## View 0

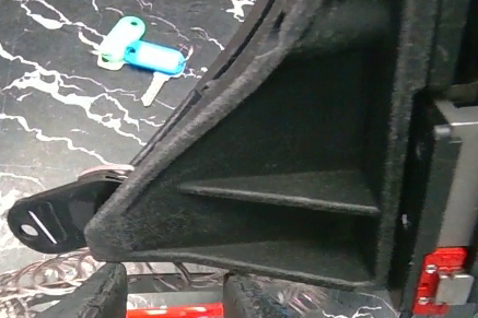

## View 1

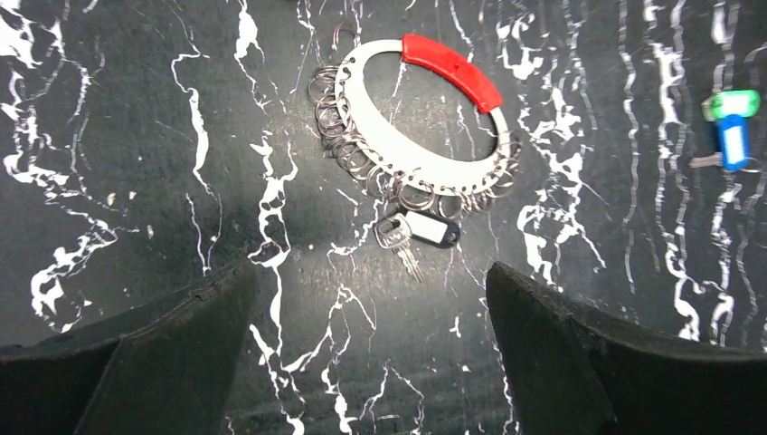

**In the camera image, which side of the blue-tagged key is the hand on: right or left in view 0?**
right

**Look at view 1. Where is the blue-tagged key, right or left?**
right

